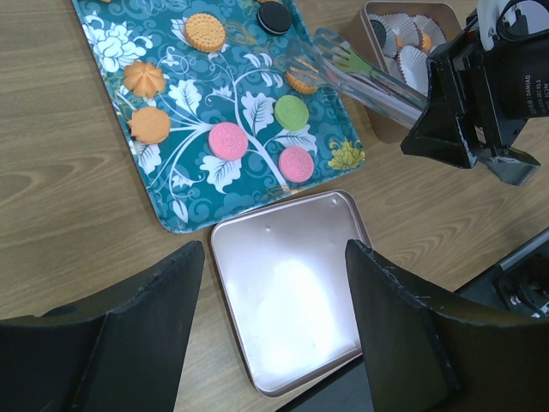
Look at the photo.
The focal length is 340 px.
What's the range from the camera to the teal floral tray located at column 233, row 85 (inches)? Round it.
roughly 16 inches
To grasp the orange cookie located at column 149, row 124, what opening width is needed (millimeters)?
roughly 38 millimeters
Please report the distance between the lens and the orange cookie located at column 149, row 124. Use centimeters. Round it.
roughly 34 centimeters
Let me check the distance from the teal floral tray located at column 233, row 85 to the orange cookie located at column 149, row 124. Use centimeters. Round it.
roughly 12 centimeters
